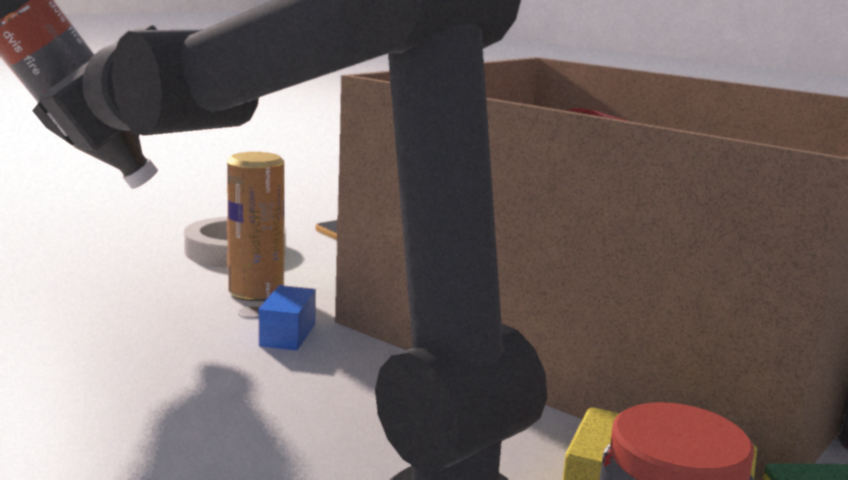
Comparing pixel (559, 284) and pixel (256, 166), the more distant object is pixel (256, 166).
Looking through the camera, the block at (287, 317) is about 74.3cm away.
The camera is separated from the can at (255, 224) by 82.3cm.
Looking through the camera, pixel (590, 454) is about 53.9cm away.
